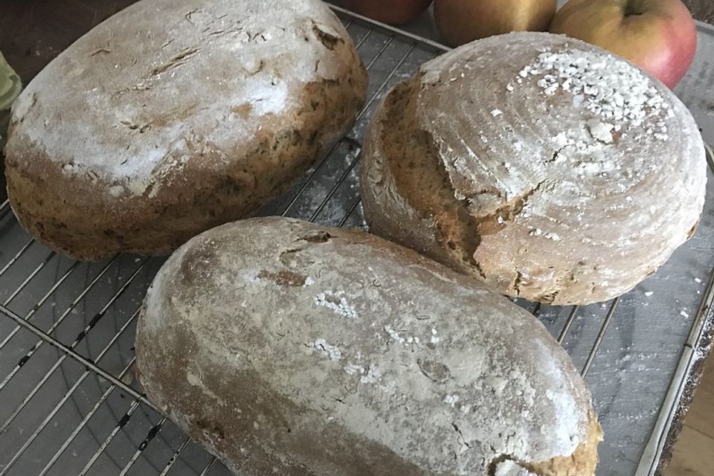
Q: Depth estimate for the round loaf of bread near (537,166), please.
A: That's 55 centimetres.
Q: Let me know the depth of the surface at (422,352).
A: It's roughly 50 centimetres from the lens.
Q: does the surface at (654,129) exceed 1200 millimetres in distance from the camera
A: No
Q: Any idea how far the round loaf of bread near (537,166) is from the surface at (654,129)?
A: Around 7 centimetres, point to point.
